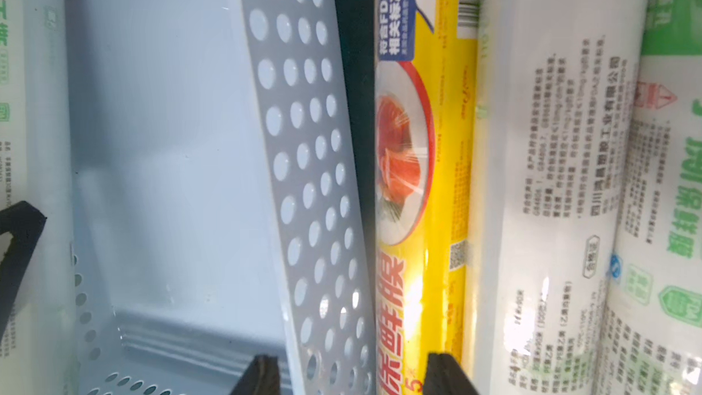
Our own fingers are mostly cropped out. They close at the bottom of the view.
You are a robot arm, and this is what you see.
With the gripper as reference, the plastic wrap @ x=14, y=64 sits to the left.
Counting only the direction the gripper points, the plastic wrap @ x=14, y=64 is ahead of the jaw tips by 0.143 metres.
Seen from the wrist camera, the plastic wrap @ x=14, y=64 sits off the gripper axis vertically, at 0.041 metres up.
